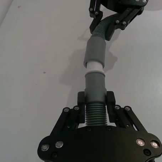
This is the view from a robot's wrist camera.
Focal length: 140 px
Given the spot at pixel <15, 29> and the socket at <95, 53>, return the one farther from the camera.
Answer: spot at pixel <15, 29>
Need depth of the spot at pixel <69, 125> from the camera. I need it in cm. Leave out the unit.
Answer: 12.7
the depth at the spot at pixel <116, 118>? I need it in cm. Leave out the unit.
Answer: 14.3
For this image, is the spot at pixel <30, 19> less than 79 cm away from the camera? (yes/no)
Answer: Yes.
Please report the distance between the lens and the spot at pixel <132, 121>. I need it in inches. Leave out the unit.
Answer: 5.0
